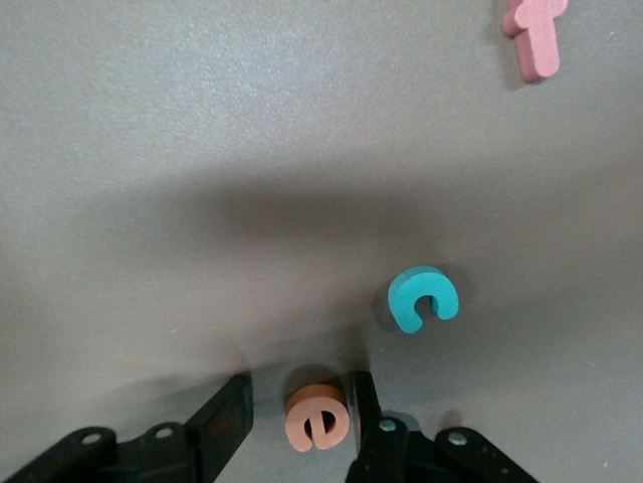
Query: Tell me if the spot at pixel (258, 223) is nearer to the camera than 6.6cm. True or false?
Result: False
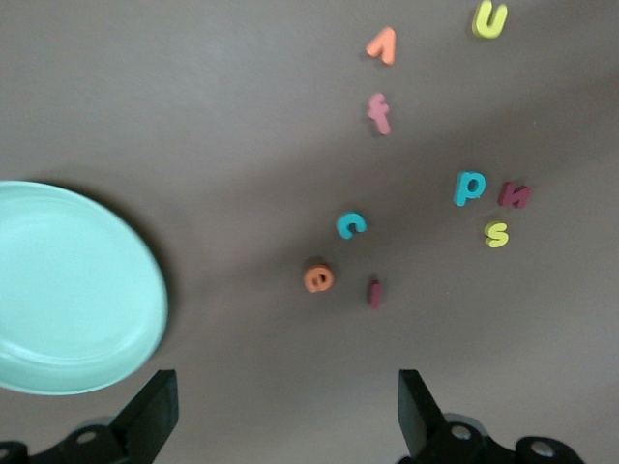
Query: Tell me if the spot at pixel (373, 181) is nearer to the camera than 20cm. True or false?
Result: False
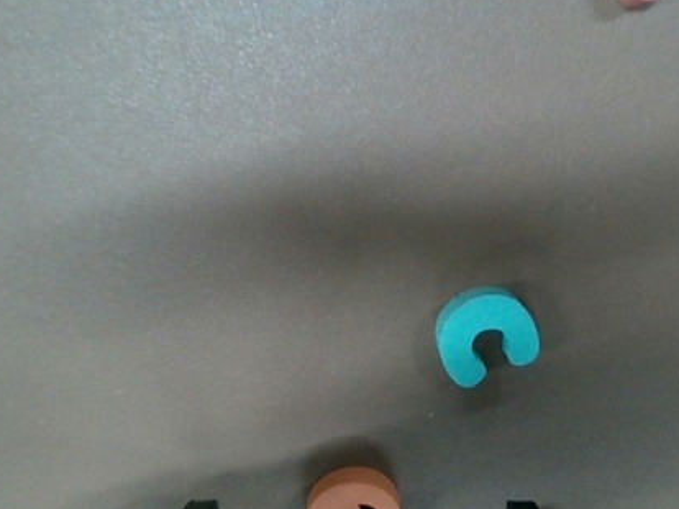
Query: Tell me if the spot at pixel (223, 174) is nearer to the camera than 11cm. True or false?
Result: False
